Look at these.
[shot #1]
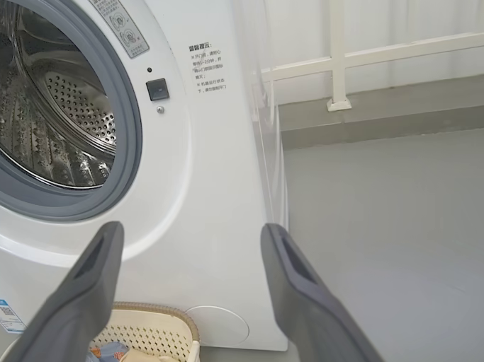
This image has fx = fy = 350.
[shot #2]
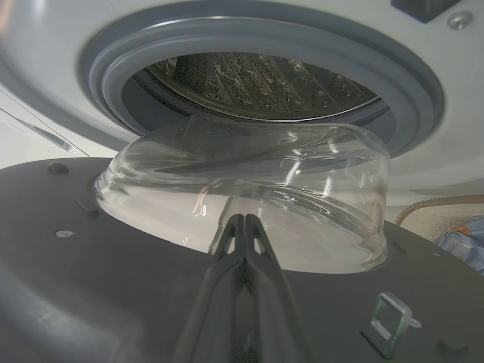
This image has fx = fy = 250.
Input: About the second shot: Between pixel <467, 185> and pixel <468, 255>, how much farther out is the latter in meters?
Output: 0.08 meters
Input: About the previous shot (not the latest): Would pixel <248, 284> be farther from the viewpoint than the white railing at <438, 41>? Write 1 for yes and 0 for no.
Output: 0
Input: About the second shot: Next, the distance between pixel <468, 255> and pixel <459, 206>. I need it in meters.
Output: 0.10 meters
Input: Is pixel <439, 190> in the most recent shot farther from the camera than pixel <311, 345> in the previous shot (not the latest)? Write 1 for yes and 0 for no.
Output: 1
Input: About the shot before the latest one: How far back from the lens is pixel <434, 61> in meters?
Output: 1.27 meters
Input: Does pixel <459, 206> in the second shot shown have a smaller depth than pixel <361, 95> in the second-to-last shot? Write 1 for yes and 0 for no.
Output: 1
